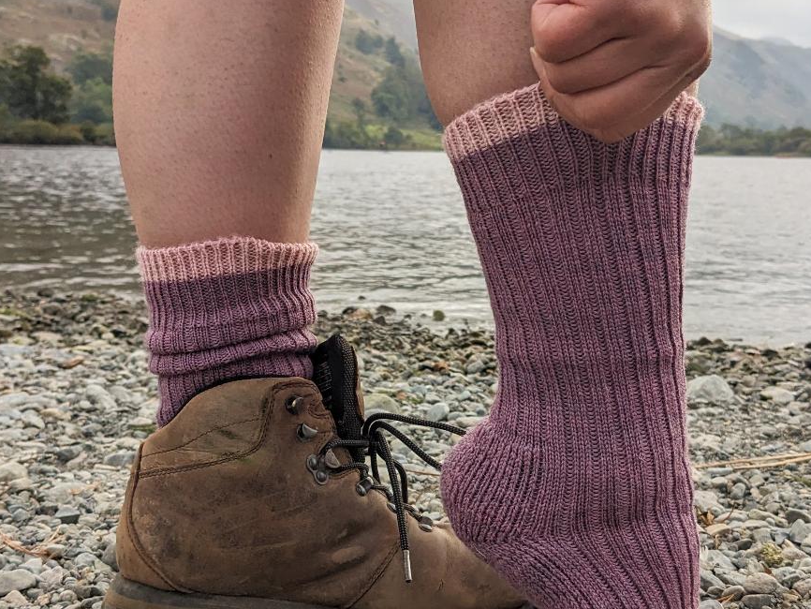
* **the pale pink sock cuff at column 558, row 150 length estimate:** 5 inches
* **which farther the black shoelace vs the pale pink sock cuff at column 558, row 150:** The black shoelace
